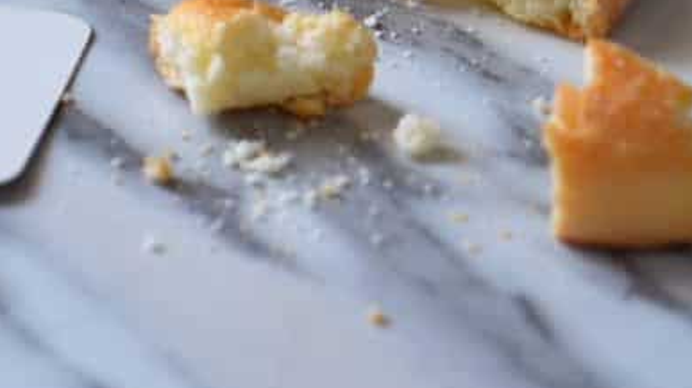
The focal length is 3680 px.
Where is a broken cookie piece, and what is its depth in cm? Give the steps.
Position in the image: (261, 54)
Endpoints: (151, 42), (374, 68)
Apparent span = √((374 - 151)² + (68 - 42)²) = 225 px
True span ≈ 3.1 cm
Distance = focal length × true span / apparent span = 3680 × 3.1 / 225 = 50.7 cm
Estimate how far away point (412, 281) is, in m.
0.48
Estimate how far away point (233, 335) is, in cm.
46.9
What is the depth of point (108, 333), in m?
0.47
